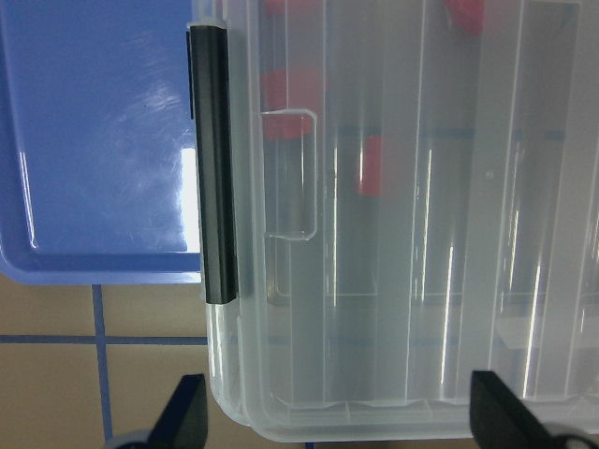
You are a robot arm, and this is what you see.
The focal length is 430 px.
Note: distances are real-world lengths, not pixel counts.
The distance separating pixel [42, 109] and pixel [30, 23] is roughly 8.0cm.
The distance separating pixel [33, 389] and pixel [13, 343] is roughly 6.1cm.
From the camera's viewpoint, the farther of pixel [30, 23] and pixel [13, 343] is pixel [13, 343].
The distance from pixel [520, 410] to pixel [182, 270] is 38.3cm.
In this image, the depth of pixel [182, 270] is roughly 45.3cm.
